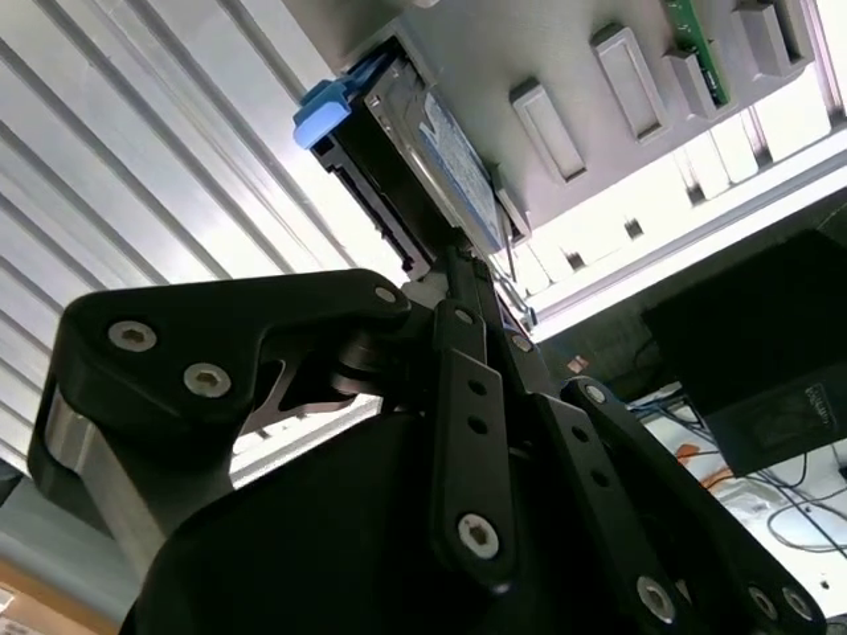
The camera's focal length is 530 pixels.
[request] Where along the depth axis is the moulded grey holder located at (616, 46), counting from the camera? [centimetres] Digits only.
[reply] 25.6
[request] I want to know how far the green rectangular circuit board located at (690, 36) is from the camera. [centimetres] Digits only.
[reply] 24.6
